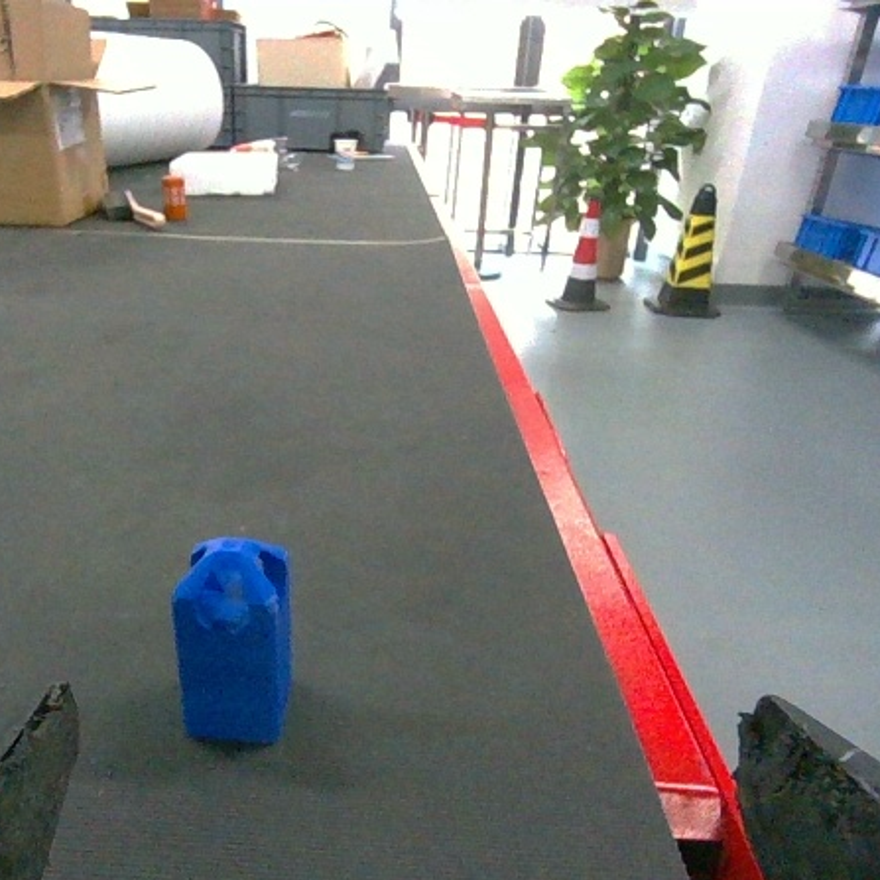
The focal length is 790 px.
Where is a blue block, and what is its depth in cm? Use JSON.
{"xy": [233, 642], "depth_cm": 33.7}
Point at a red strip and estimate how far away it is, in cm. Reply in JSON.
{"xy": [585, 573], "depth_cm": 50.1}
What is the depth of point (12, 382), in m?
0.787
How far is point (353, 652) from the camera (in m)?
0.426
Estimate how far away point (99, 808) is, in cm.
33.4
